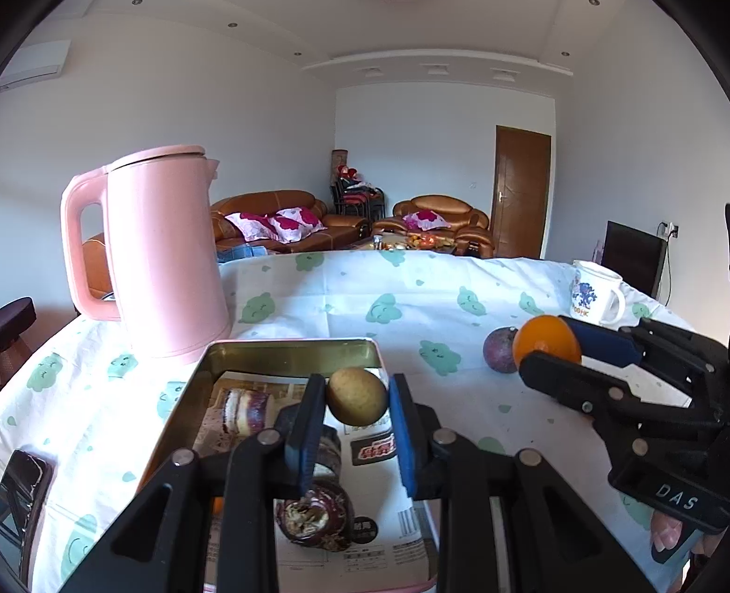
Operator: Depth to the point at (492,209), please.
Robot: 389.7 cm
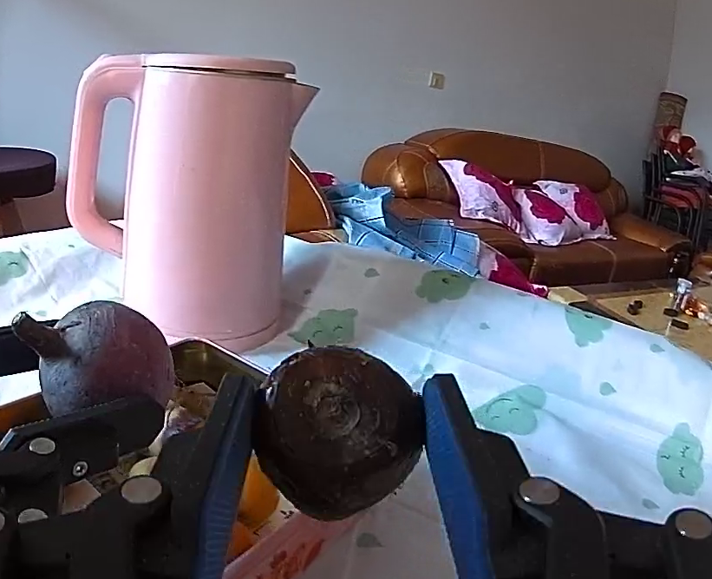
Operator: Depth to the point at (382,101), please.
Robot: 277.3 cm
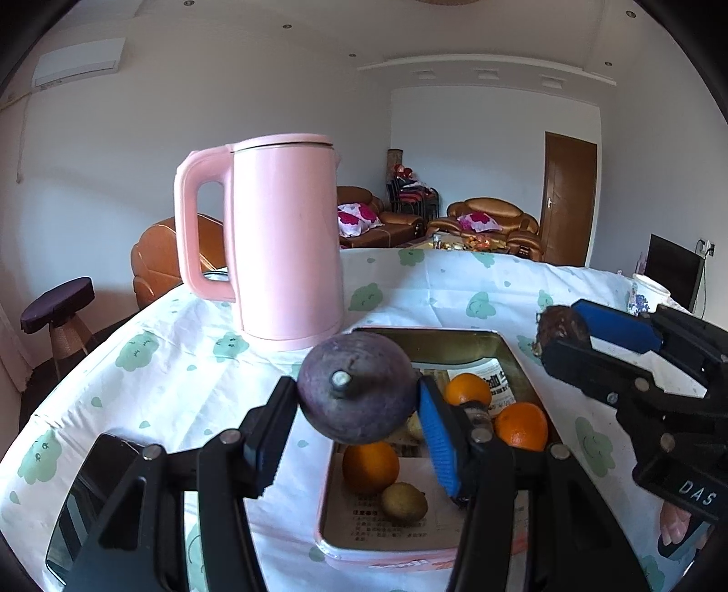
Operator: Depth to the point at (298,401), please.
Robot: 11.1 cm
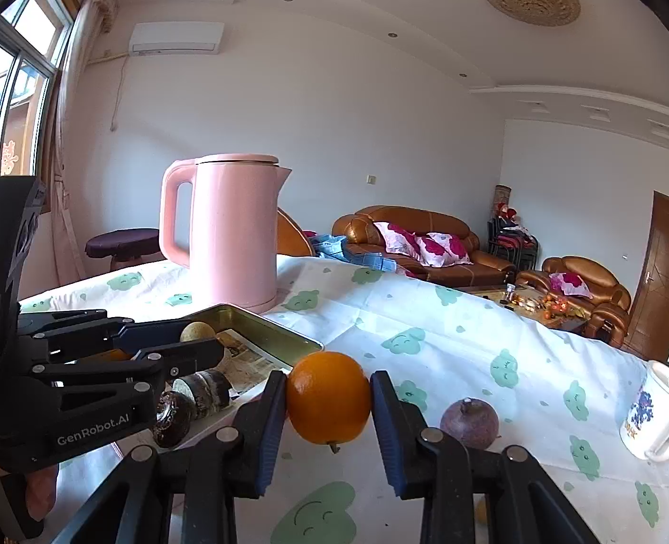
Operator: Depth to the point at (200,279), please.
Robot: 40.0 cm
